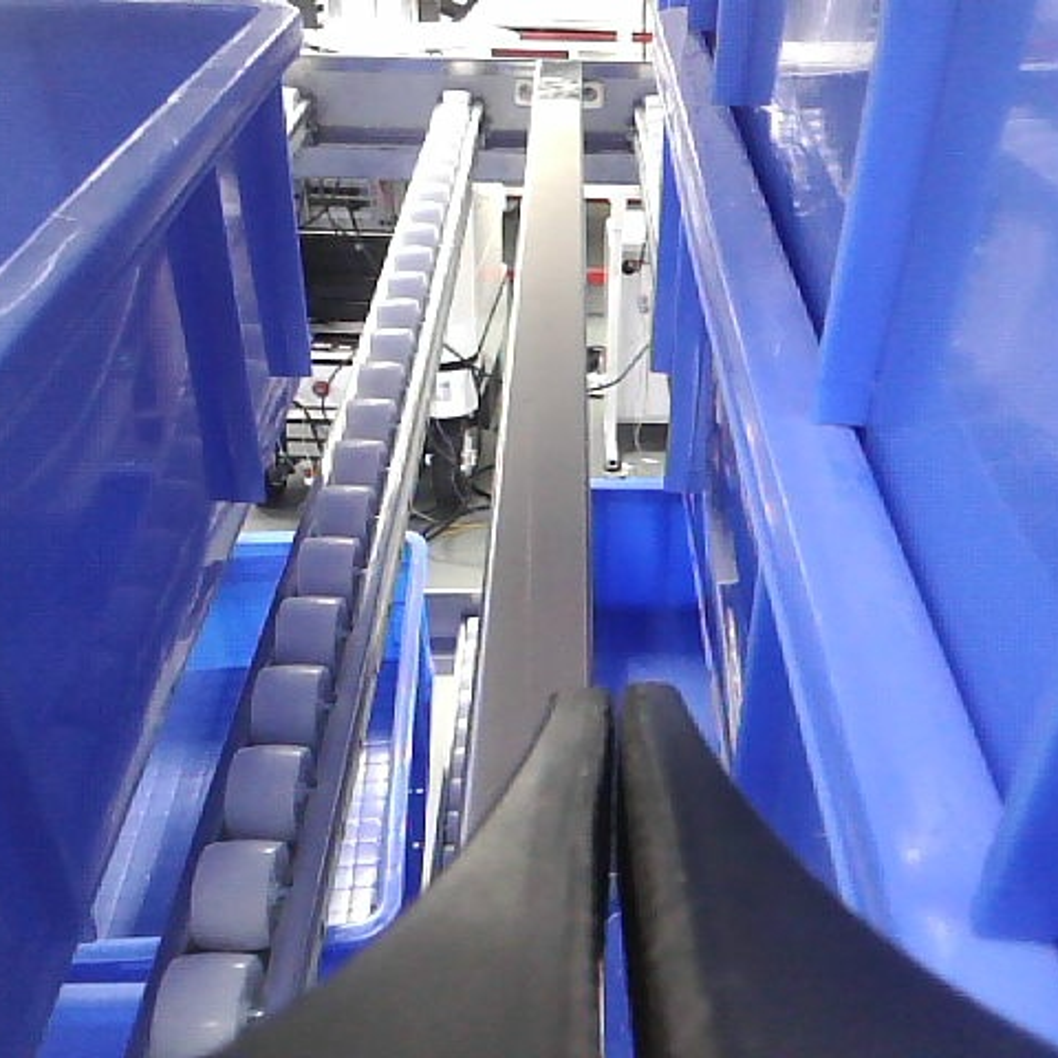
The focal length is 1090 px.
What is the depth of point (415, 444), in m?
0.523
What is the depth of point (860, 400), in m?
0.205
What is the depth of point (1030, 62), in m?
0.140
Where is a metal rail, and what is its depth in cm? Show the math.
Location: (547, 397)
Opposite edges: (498, 450), (588, 459)
Apparent size = √((588 − 498)² + (459 − 450)²) = 90 px
Real size ≈ 3.9 cm
Depth = focal length × real size ÷ apparent size = 1090 × 3.9 ÷ 90 = 47.2 cm
